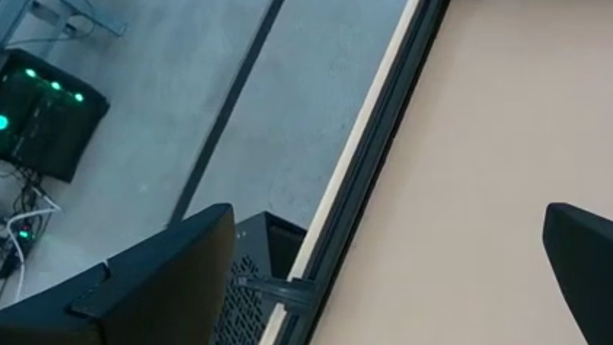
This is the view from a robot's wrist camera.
Tell me how much more distant the point at (44, 128) is than the point at (236, 179).
Options: 34 cm | 56 cm

56 cm

What's the distance from my viewpoint to the point at (536, 221)?
Options: 7 cm | 3 cm | 33 cm | 16 cm

33 cm

Order the point at (339, 111) and the point at (77, 168) by distance to the camera: which is closest?
Options: the point at (339, 111) | the point at (77, 168)

the point at (339, 111)

How far does the point at (233, 96) lie from the point of view of this shot?
Options: 80 cm | 37 cm | 173 cm | 17 cm

173 cm

